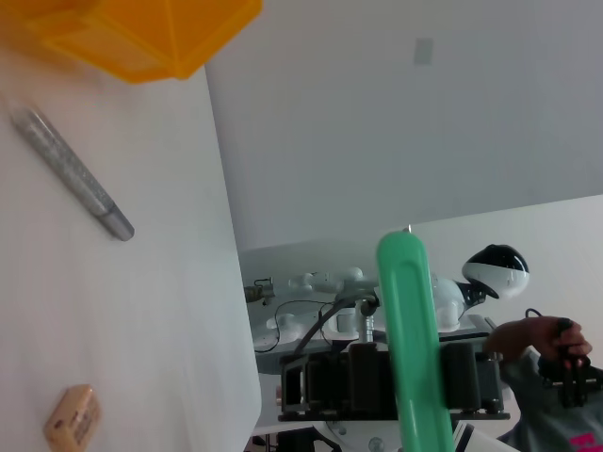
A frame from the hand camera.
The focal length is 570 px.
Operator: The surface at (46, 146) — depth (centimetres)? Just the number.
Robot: 30.3
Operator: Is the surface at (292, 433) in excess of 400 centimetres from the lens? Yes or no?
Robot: no
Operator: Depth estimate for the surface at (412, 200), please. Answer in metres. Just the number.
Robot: 0.707
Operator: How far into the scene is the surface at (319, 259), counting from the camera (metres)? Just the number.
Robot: 2.526
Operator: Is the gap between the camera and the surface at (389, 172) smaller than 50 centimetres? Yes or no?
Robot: no
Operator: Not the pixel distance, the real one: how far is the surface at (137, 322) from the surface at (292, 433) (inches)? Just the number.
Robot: 77.5
